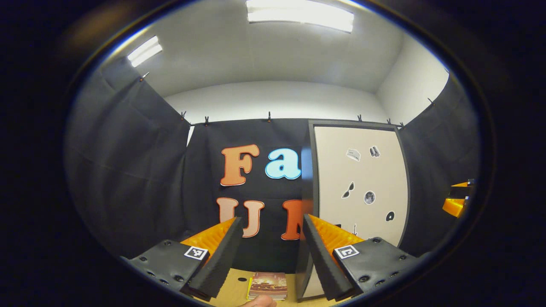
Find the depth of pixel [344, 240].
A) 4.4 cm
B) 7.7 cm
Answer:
B
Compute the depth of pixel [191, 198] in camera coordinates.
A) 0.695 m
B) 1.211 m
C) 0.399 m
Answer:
A
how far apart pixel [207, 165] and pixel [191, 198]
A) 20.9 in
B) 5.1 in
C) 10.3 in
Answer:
C
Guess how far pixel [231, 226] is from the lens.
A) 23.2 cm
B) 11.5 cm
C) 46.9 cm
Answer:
B
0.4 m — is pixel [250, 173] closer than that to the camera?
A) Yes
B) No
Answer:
B
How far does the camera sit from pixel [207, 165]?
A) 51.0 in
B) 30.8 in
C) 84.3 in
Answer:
B
